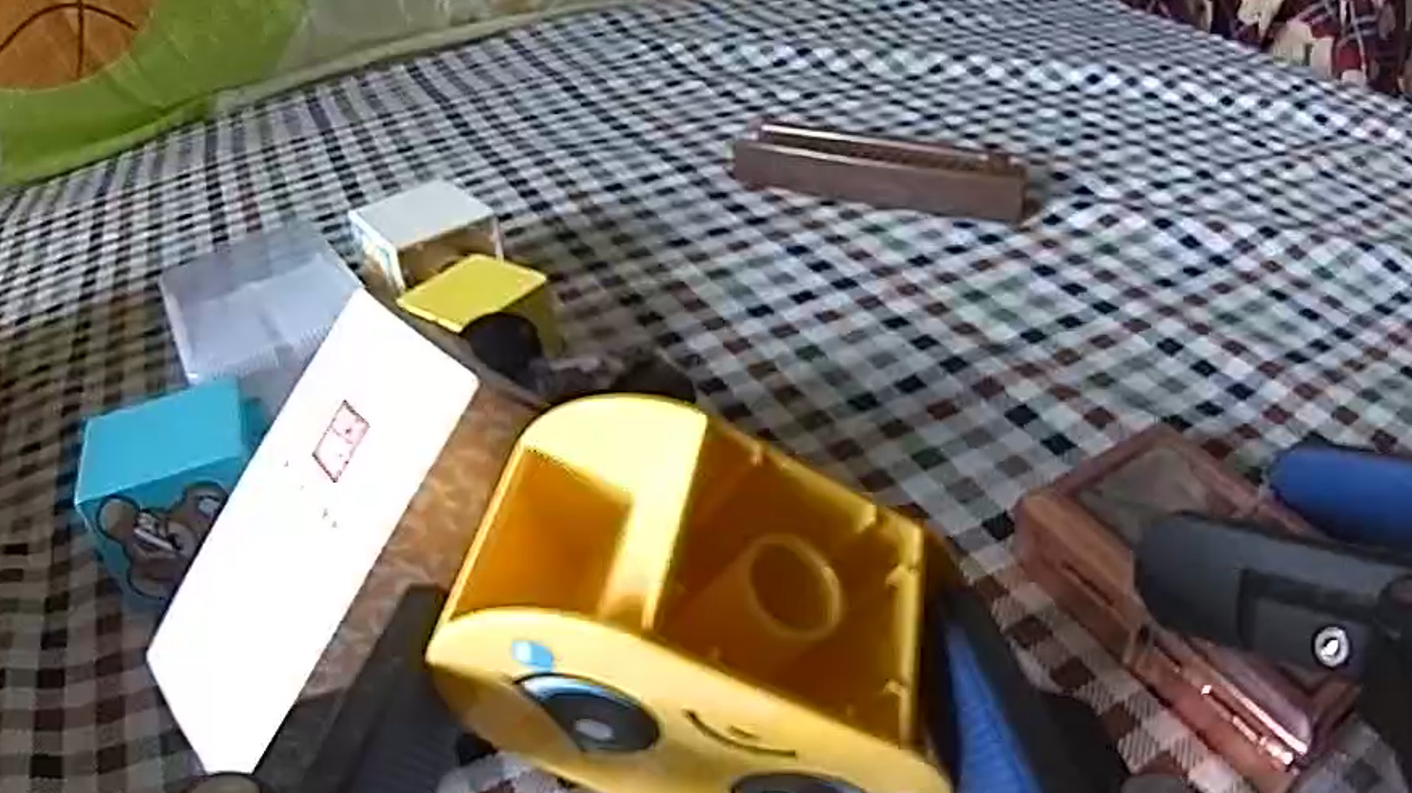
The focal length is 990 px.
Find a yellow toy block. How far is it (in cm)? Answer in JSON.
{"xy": [678, 618], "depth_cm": 9.4}
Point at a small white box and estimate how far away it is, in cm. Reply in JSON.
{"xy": [417, 234], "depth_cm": 25.4}
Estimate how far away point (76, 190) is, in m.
0.41
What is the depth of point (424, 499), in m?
0.13
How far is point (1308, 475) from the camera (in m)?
0.15
